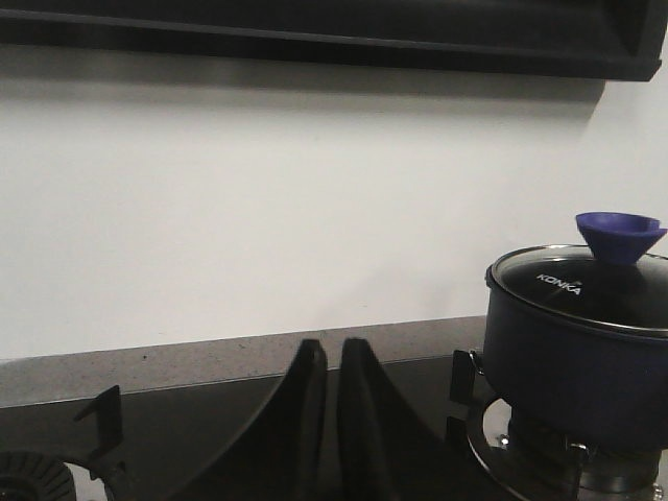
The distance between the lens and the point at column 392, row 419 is 0.079 m.
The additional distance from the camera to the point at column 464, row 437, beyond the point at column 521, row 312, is 0.085 m.
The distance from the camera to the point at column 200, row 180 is 0.536 m.
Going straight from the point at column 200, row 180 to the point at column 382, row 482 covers 0.502 m.
